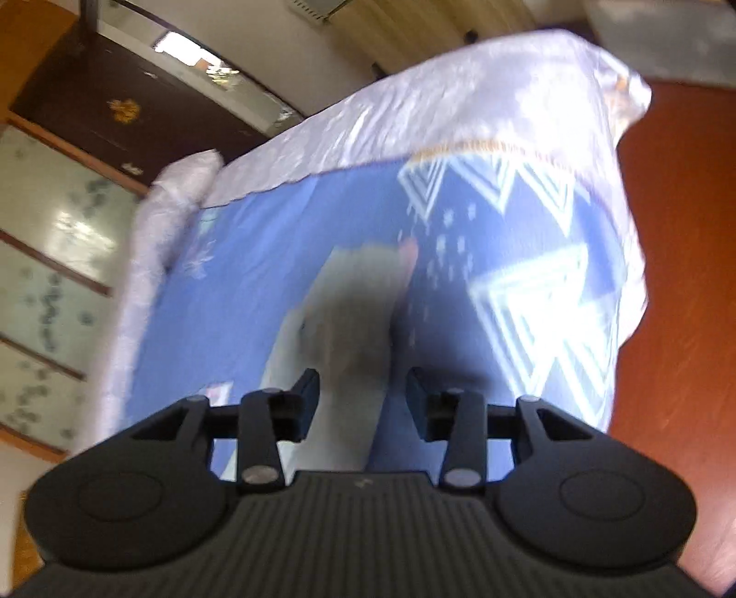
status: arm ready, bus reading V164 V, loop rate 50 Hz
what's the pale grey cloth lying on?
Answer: It's lying on the blue patterned fabric.
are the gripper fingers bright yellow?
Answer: No, they're black.
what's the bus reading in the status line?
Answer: V164 V
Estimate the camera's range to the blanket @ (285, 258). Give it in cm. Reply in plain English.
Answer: Approximately 38 cm.
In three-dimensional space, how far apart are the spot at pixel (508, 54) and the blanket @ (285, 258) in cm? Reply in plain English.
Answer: Estimated: 32 cm.
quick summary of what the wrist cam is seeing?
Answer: A tilted, blurry view past a black gripper of a bed-like surface with blue patterned fabric and a pale grey cloth on it, with a reddish-brown floor to the right and frosted panels at the left.
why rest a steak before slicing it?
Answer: So it keeps more of its juices.
